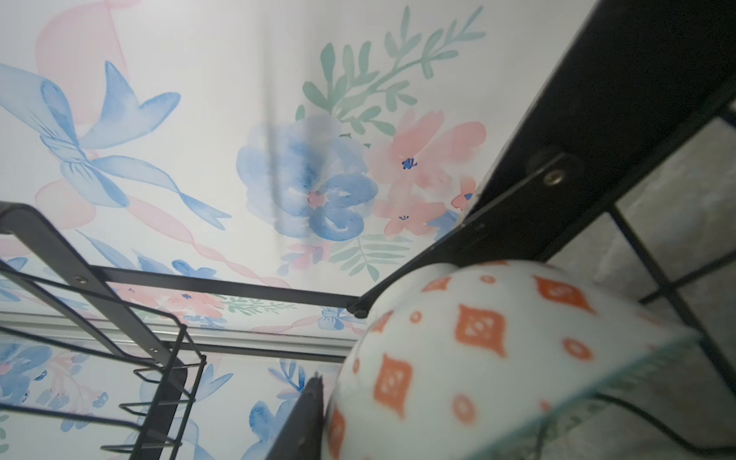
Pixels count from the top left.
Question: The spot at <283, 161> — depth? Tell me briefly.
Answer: 0.258 m, roughly.

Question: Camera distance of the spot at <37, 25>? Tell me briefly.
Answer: About 0.180 m from the camera.

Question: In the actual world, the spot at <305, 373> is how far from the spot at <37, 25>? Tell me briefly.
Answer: Roughly 0.565 m in a straight line.

